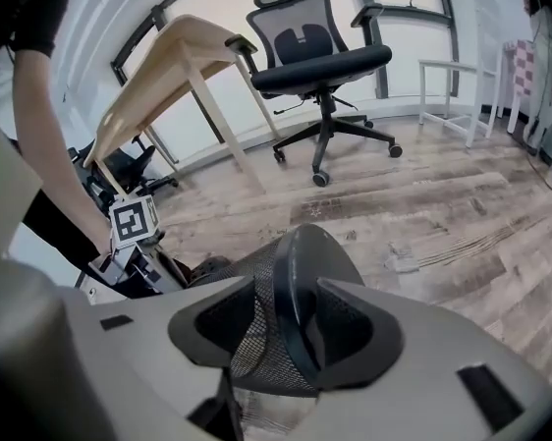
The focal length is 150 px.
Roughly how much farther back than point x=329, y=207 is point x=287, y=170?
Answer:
258 mm
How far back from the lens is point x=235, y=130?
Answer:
1405 mm
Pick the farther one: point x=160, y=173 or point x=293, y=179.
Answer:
point x=160, y=173
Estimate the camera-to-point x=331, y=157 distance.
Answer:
693 mm
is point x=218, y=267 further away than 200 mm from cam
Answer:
yes
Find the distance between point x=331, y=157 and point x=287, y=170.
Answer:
243 mm
